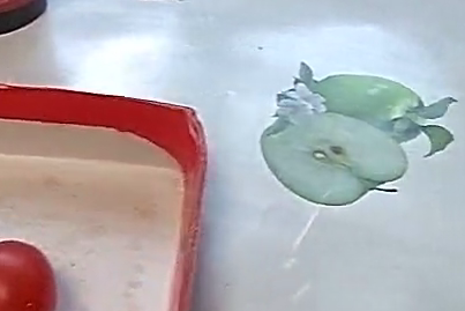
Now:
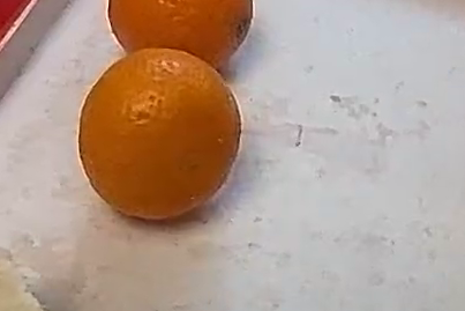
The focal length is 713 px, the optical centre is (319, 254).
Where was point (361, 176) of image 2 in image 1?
out of view
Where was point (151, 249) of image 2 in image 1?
out of view
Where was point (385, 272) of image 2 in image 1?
out of view
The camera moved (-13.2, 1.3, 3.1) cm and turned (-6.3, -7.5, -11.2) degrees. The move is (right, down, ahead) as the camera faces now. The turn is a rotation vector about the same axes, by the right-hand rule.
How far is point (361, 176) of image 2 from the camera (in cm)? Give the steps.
In image 1: out of view, so can't triangulate
Depth ≈ 17.1 cm
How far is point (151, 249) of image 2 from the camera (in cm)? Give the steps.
In image 1: out of view, so can't triangulate
Depth ≈ 15.0 cm
